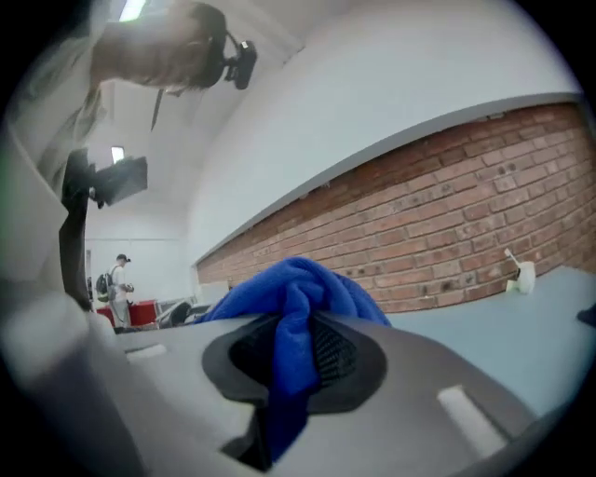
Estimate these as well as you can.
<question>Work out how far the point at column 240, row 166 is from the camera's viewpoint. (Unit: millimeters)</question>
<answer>Roughly 1065 mm.</answer>
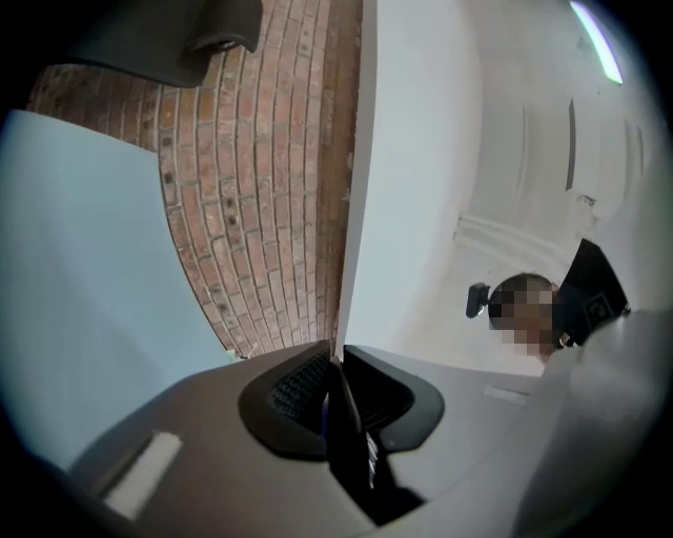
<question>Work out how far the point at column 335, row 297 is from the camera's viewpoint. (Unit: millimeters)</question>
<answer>Roughly 959 mm.</answer>
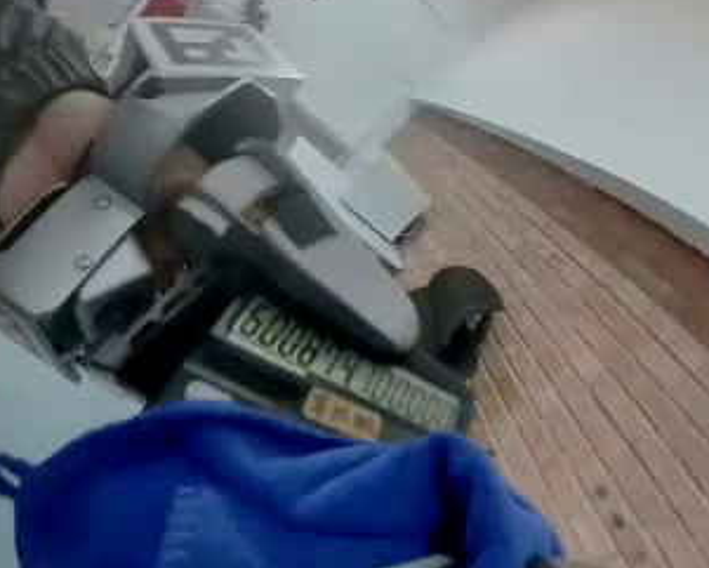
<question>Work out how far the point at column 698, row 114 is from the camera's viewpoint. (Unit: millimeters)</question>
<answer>Roughly 585 mm.</answer>
